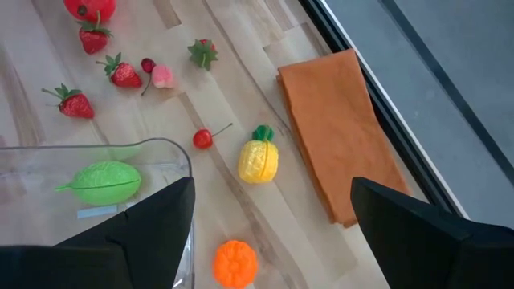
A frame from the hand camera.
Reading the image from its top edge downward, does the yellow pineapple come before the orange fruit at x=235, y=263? yes
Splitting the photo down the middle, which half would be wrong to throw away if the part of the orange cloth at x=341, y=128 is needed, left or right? right
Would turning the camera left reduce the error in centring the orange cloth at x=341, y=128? no
